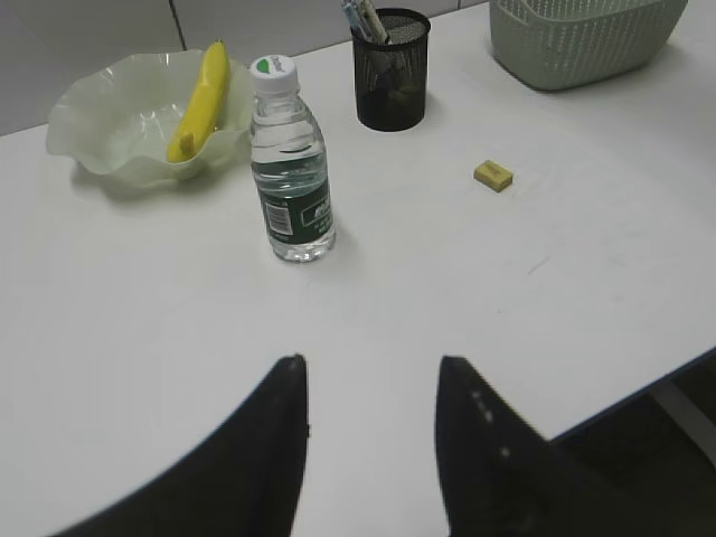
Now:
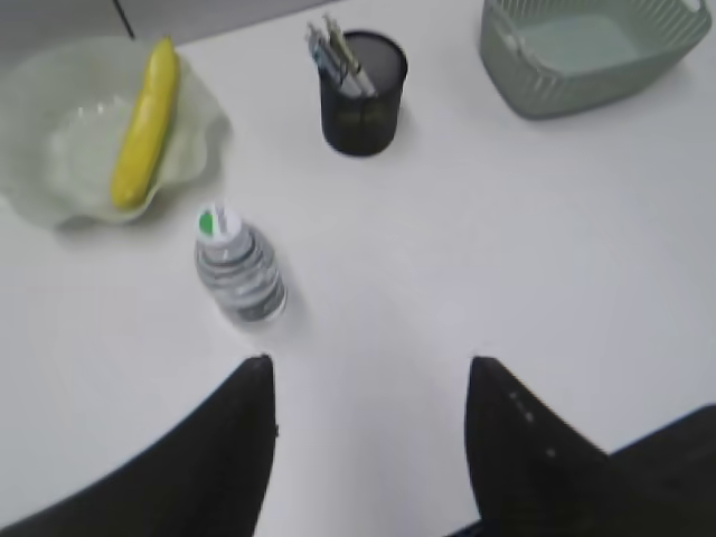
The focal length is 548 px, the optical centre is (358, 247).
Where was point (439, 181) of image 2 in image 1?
[471, 143]
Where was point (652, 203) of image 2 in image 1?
[685, 141]
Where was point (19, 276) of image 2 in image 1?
[71, 236]
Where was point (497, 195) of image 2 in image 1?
[530, 147]
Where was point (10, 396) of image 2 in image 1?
[50, 328]
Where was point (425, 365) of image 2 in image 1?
[484, 276]
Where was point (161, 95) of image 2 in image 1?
[213, 85]
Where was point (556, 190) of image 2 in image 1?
[587, 140]
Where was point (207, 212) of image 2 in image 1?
[261, 60]
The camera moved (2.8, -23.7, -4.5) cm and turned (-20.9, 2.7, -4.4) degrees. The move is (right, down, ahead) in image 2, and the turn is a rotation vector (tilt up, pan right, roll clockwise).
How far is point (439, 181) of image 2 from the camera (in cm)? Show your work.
In image 1: (471, 143)
Lens distortion: small
With the camera's turn undone = (471, 143) rotated by (20.9, -2.7, 4.4) degrees = (476, -78)
Parallax in y = -78 - 181 = -259 px
Pixels from centre = -78 - 247 = -325 px
Depth = (focal length * move down - pixels from centre * move ahead) / parallax = (548 * (-23.7) - (-325) * (-4.5)) / (-259) = (-12987.6 - 1462.5) / (-259) = -14450.1 / (-259) = 55.8 cm
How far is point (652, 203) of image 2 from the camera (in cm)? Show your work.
In image 1: (685, 141)
Lens distortion: small
With the camera's turn undone = (685, 141) rotated by (20.9, -2.7, 4.4) degrees = (710, -56)
Parallax in y = -56 - 203 = -259 px
Pixels from centre = -56 - 247 = -303 px
Depth = (focal length * move down - pixels from centre * move ahead) / parallax = (548 * (-23.7) - (-303) * (-4.5)) / (-259) = (-12987.6 - 1363.5) / (-259) = -14351.1 / (-259) = 55.4 cm
